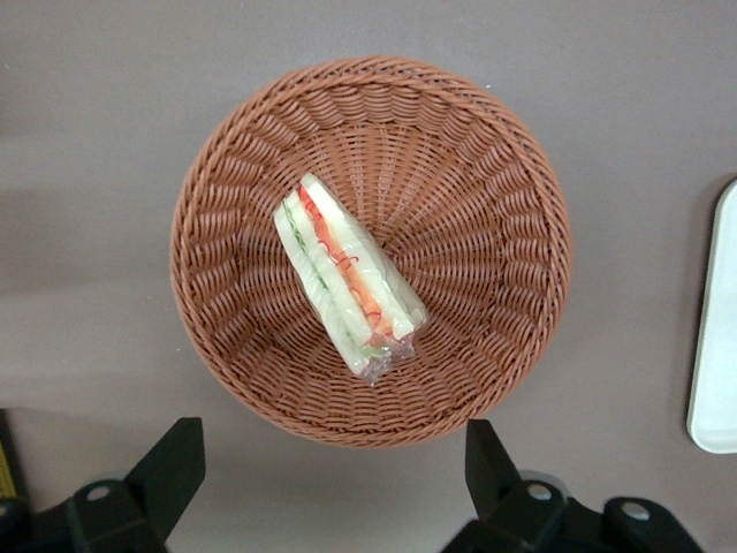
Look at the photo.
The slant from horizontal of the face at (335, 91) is 66 degrees.
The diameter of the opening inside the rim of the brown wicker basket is 0.272 m.
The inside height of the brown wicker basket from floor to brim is 0.045 m.
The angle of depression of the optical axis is 75 degrees.
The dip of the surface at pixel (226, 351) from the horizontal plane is 64 degrees.
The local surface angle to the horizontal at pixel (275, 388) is 59 degrees.
